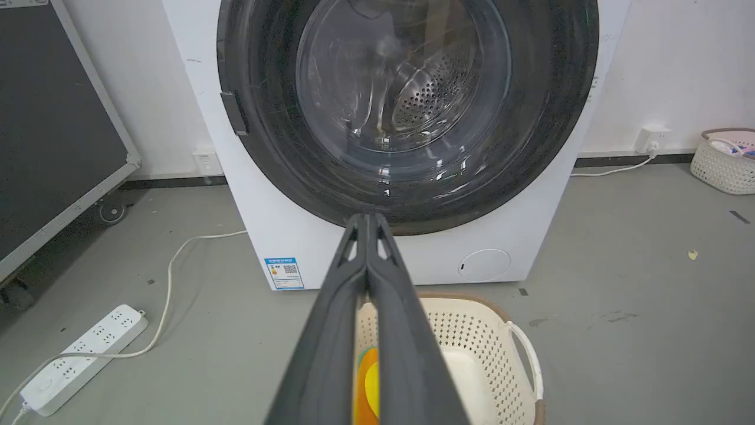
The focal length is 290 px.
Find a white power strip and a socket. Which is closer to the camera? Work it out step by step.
White power strip: at (69, 372), depth ~ 55.7 cm
Socket: at (653, 136), depth ~ 98.6 cm
Comparison: 55.7 < 98.6
Answer: white power strip
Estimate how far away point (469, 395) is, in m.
0.502
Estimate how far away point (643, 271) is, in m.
0.705
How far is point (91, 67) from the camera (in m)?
0.853
